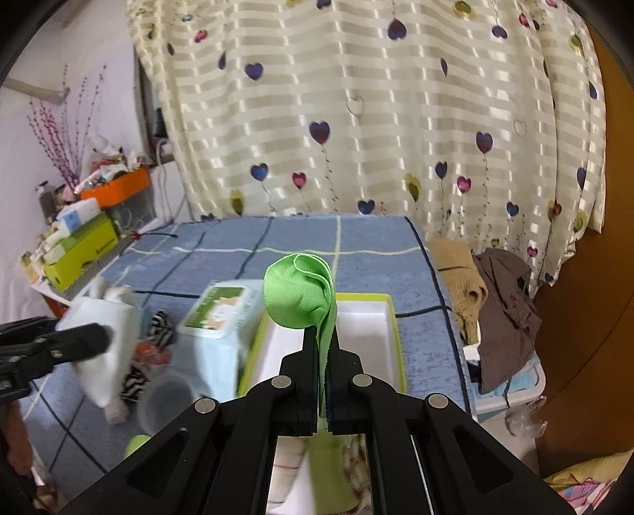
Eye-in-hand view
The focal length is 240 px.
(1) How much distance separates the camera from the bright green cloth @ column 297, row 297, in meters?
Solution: 0.115m
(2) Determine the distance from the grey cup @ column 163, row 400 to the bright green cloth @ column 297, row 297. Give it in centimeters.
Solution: 18.6cm
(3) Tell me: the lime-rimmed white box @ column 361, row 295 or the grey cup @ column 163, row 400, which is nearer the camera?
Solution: The grey cup
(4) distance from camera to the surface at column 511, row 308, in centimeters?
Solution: 52.2cm
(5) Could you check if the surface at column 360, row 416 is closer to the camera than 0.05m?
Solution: No
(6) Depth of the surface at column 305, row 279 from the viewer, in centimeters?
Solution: 11.6cm
